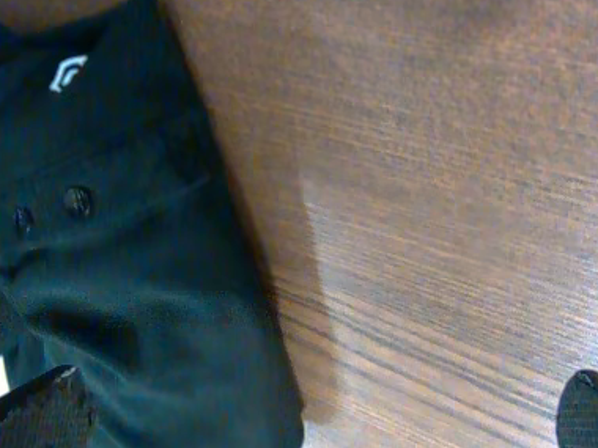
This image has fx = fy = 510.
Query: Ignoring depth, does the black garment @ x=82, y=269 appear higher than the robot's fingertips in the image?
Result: Yes.
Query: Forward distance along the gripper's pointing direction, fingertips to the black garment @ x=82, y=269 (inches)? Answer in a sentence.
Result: The forward offset of the black garment @ x=82, y=269 from the gripper's fingertips along the approach axis is 4.0 inches.
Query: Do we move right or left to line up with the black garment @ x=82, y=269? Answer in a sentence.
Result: The black garment @ x=82, y=269 is positioned to the gripper's left.
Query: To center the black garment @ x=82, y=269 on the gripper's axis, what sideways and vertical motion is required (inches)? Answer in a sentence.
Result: Aligning the claw with the black garment @ x=82, y=269 in the tool frame takes 3.8 inches left and 1.4 inches down.
